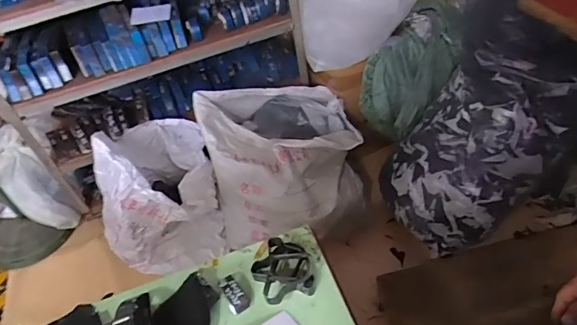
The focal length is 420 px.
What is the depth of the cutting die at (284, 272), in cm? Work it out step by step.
Edges: (278, 237), (278, 304)
True span ~ 12.9 cm
Span in the image = 304 - 237 = 67 px
Distance = focal length * true span / span in the image = 420 * 12.9 / 67 = 80.9 cm
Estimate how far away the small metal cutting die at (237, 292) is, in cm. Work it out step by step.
Edges: (223, 278), (244, 310)
True span ~ 7.4 cm
Span in the image = sqrt((244 - 223)**2 + (310 - 278)**2) = 38 px
Distance = focal length * true span / span in the image = 420 * 7.4 / 38 = 81.8 cm
